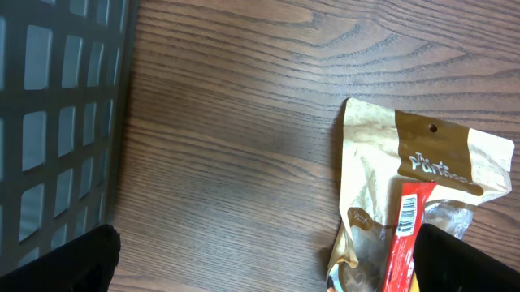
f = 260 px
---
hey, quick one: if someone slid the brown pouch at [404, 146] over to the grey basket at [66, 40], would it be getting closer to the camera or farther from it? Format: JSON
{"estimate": "closer"}

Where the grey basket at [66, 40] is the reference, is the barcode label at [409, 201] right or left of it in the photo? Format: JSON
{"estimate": "right"}

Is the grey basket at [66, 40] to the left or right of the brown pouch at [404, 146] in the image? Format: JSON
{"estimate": "left"}

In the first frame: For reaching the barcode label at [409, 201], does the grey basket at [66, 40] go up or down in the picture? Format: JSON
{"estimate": "down"}

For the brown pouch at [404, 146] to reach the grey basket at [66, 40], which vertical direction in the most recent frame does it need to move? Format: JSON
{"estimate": "up"}

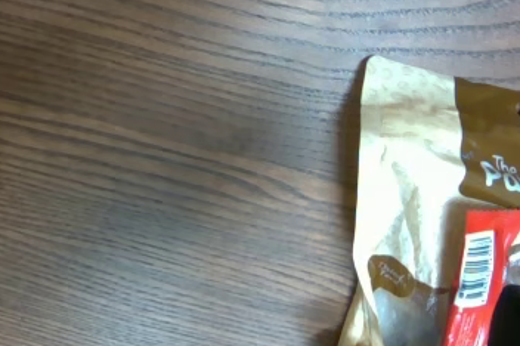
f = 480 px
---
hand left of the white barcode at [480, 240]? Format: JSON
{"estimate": true}

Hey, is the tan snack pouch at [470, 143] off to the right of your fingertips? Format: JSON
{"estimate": true}

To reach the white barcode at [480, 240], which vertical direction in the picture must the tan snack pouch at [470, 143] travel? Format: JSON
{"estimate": "down"}

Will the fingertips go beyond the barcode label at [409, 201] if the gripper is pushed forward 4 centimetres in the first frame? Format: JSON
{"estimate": false}

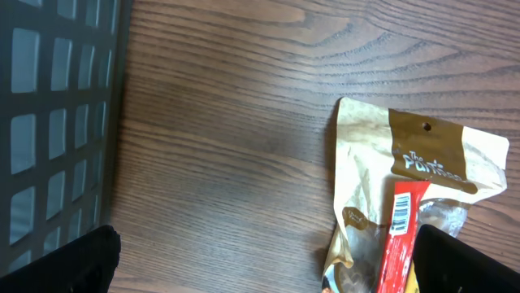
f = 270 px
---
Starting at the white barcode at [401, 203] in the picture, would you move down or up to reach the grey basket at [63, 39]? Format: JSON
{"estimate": "up"}

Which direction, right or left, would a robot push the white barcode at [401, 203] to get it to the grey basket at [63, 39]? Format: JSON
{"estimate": "left"}

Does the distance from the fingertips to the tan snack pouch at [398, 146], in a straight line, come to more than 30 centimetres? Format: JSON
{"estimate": false}

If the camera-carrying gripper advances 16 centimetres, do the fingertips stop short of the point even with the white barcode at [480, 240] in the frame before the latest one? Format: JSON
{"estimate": false}

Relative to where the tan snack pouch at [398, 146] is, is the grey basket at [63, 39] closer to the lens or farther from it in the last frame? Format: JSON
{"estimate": "closer"}

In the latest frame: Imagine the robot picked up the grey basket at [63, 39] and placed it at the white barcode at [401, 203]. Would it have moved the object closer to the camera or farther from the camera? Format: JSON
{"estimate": "farther"}

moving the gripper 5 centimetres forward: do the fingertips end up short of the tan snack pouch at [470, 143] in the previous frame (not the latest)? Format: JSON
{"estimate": true}

